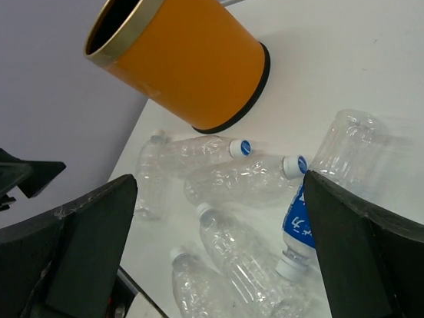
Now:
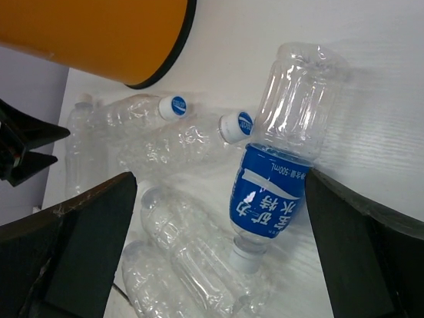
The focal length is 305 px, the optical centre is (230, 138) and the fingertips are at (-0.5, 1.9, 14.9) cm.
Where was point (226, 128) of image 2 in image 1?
[288, 166]
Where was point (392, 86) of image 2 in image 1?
[420, 151]
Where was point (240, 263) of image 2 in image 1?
[286, 271]
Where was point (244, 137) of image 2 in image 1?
[300, 175]
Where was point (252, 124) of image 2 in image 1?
[307, 166]
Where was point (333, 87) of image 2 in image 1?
[375, 146]
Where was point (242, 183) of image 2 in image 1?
[299, 203]
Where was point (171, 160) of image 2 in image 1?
[236, 187]
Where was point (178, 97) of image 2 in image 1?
[246, 141]
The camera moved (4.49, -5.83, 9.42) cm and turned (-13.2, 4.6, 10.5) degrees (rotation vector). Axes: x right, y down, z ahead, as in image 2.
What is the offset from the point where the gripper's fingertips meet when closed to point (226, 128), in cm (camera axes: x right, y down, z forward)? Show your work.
Same point in image 1: (288, 166)
Lens distortion: small
With the camera's turn undone = (288, 166) rotated by (13.2, -4.6, -10.5) degrees = (261, 87)
Parallax in y = 87 − 128 = -41 px
Pixels from centre = 87 − 138 = -51 px
Depth = (focal length × move down − pixels from centre × move ahead) ÷ parallax = (305 × (-5.83) − (-51) × 9.42) ÷ (-41) = (-1778.15 − (-480.42)) ÷ (-41) = -1297.73 ÷ (-41) = 31.7 cm
Right of the camera = (x − centre x) × depth ÷ focal length = (226 − 230) × 31.7 ÷ 305 = -0.4 cm
Down from the camera = (y − centre y) × depth ÷ focal length = (128 − 138) × 31.7 ÷ 305 = -1.0 cm
Offset = (right, down, depth) − fingertips = (-0.4, -1.0, 31.7) − (-0.5, 1.9, 14.9) = (0.1, -2.9, 16.8) cm
Between the fingers? no
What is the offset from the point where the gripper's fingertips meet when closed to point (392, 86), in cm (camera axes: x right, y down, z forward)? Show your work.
Same point in image 1: (420, 151)
Lens distortion: small
With the camera's turn undone = (420, 151) rotated by (13.2, -4.6, -10.5) degrees = (385, 49)
Parallax in y = 49 − 86 = -37 px
Pixels from centre = 49 − 138 = -89 px
Depth = (focal length × move down − pixels from centre × move ahead) ÷ parallax = (305 × (-5.83) − (-89) × 9.42) ÷ (-37) = (-1778.15 − (-838.38)) ÷ (-37) = -939.77 ÷ (-37) = 25.4 cm
Right of the camera ≈ 13.6 cm
Down from the camera ≈ -4.4 cm
Offset = (right, down, depth) − fingertips = (13.6, -4.4, 25.4) − (-0.5, 1.9, 14.9) = (14.1, -6.3, 10.5) cm
Between the fingers? no
